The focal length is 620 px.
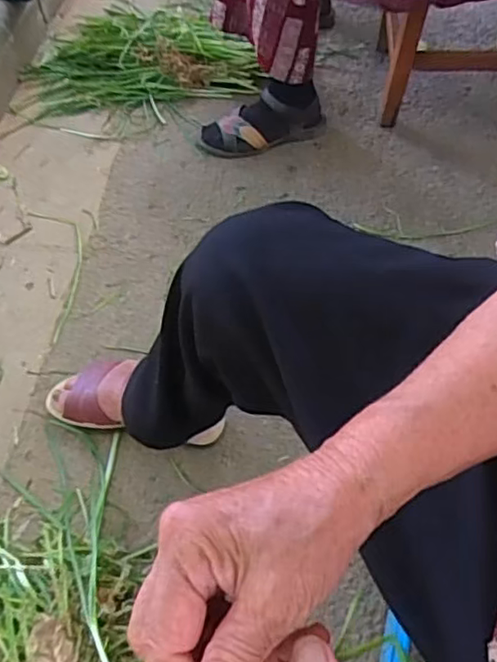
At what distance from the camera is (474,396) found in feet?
0.943

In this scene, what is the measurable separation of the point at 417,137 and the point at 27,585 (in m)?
0.968

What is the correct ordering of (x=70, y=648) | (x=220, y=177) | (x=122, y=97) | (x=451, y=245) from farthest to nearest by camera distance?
(x=122, y=97)
(x=220, y=177)
(x=451, y=245)
(x=70, y=648)

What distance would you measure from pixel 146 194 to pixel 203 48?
37.9 cm

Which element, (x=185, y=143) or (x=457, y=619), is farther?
(x=185, y=143)

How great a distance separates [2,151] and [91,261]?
350 millimetres

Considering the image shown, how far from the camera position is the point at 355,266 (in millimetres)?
411

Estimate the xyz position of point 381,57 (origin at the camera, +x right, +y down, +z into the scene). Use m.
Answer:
(0.285, -0.588, 1.285)

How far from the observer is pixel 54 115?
4.004ft

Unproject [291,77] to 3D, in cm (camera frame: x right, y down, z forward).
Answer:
(7.4, -43.5, 103.0)

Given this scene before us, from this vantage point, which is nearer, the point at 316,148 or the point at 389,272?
the point at 389,272

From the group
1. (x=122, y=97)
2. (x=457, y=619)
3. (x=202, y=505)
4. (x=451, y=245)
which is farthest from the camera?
(x=122, y=97)

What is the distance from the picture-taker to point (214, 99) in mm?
1222

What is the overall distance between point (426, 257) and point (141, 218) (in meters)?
0.725

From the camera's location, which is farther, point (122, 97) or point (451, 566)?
point (122, 97)

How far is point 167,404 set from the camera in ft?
2.160

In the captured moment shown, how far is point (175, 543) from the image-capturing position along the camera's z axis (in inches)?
10.29

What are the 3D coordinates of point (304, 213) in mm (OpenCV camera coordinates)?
(41, -86, 445)

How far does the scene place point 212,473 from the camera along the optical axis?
830 mm

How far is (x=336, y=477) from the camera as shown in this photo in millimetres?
274

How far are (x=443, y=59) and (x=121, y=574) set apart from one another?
3.106 ft

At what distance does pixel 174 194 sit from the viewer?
3.574 feet

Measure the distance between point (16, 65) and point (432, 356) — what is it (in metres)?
1.241
